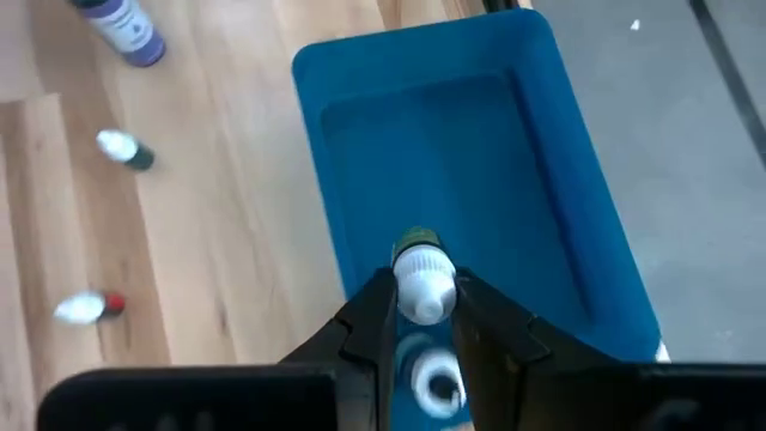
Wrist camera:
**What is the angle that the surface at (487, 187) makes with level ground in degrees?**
1

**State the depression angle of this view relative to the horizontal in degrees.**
78

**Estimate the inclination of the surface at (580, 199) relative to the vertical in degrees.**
2

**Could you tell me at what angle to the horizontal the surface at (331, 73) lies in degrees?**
84

